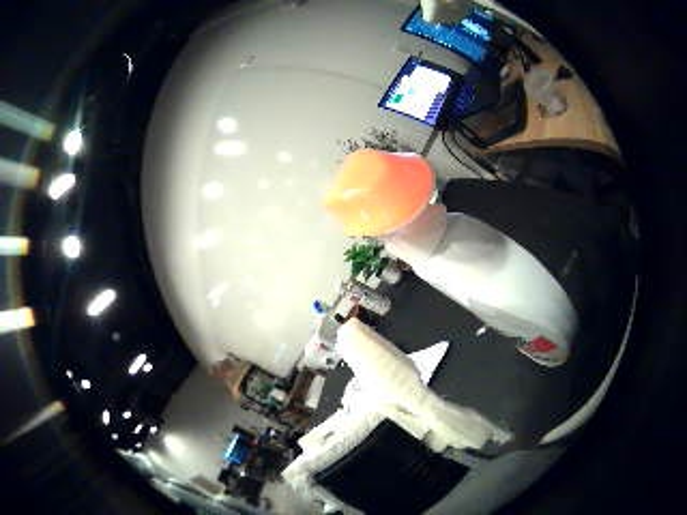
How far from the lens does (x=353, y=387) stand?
345 mm

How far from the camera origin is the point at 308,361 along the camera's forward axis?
1.456 metres

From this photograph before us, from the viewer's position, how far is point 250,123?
0.676 metres

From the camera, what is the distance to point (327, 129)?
2.093 ft

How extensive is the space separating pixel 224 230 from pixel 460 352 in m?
1.386

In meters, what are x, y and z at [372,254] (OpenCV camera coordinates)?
(0.111, -0.002, 0.574)

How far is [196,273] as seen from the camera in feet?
4.528

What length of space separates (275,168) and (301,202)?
241 millimetres

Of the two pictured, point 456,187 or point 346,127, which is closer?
point 456,187

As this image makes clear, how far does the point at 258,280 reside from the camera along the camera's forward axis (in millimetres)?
1136

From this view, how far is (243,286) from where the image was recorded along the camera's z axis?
47.78 inches

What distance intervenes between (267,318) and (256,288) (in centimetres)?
32.2

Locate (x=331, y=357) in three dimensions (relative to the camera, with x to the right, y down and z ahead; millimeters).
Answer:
(-48, 522, 742)

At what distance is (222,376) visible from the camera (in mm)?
1545

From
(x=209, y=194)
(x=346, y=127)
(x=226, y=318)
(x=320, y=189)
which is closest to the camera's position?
(x=346, y=127)

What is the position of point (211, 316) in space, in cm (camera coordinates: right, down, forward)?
(-166.6, 79.5, 165.1)

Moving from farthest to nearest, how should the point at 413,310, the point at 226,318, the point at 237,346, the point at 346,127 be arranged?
1. the point at 237,346
2. the point at 226,318
3. the point at 346,127
4. the point at 413,310

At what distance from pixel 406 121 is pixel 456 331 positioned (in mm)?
779

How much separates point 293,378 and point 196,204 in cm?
184.8

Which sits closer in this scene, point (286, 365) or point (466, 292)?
point (466, 292)

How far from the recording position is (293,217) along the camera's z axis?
874 mm

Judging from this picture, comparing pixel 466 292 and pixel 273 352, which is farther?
pixel 273 352

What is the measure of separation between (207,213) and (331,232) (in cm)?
102.3
